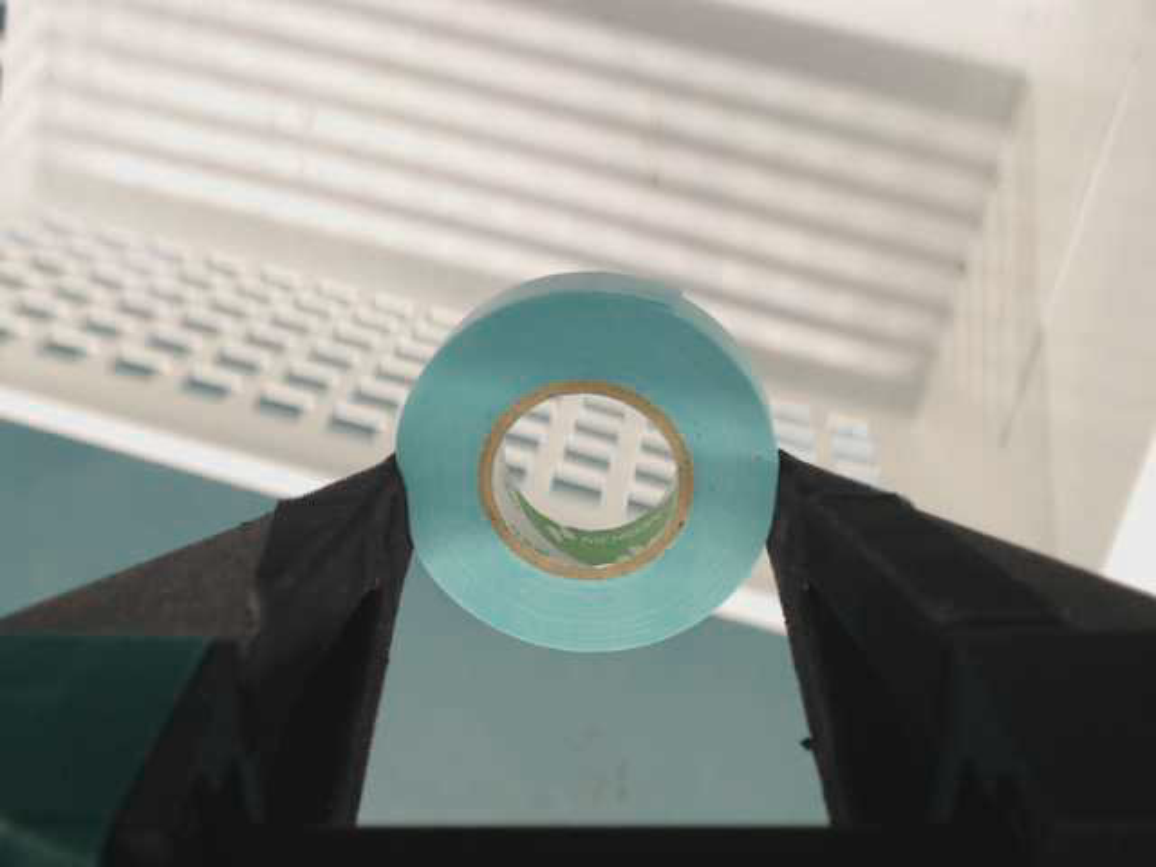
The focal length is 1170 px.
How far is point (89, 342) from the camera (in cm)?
25.0
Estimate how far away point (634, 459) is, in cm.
26.1
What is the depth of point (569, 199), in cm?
31.9
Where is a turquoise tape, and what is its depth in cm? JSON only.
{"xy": [587, 344], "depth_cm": 14.9}
